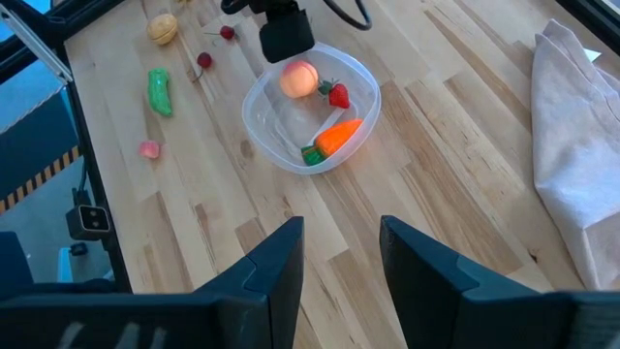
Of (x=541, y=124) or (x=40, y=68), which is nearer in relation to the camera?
(x=541, y=124)

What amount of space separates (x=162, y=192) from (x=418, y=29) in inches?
18.25

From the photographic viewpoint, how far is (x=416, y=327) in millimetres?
77

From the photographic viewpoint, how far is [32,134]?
59.9cm

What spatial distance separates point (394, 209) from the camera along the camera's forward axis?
0.41 metres

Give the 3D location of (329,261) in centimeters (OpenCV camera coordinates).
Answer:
(1.9, 11.0, 40.7)

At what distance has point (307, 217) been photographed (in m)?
0.43

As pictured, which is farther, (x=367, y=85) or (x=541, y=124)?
(x=367, y=85)

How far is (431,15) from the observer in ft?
1.52

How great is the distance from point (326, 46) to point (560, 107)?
1.014 ft

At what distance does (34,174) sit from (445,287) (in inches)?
29.41

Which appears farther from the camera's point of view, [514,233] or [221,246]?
[221,246]

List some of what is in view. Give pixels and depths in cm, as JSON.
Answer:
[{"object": "orange carrot", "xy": [333, 138], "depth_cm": 41.1}, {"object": "strawberry", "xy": [338, 94], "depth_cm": 44.0}]

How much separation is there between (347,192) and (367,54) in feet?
0.70

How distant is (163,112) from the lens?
0.51 metres

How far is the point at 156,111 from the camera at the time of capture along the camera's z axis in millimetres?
534

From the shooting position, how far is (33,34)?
0.57 meters

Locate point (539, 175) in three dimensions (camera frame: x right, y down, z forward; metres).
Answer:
(0.264, 0.000, 0.366)
